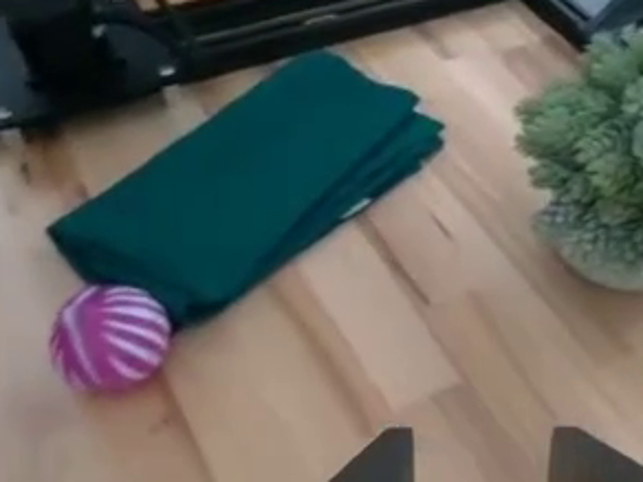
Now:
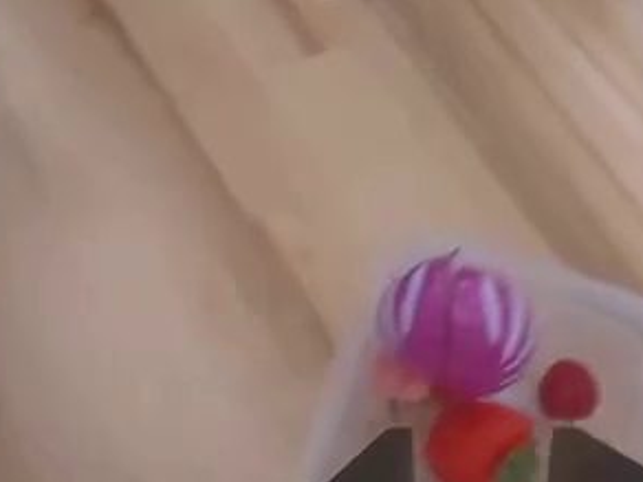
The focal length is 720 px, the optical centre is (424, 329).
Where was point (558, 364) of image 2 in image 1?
out of view
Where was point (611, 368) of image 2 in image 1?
out of view
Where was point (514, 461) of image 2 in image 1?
out of view
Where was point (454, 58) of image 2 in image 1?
[527, 473]
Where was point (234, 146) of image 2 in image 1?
out of view
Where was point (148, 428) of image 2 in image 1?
out of view
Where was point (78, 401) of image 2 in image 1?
out of view
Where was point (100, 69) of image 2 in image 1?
out of view
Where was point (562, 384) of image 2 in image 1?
out of view
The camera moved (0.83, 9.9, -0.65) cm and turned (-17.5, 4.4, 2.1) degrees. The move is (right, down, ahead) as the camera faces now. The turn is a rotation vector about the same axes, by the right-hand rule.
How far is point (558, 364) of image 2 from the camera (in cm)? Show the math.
Match in image 1: out of view, so can't triangulate
Estimated depth ≈ 30.5 cm
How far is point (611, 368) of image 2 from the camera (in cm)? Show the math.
Match in image 1: out of view, so can't triangulate
Estimated depth ≈ 32.2 cm
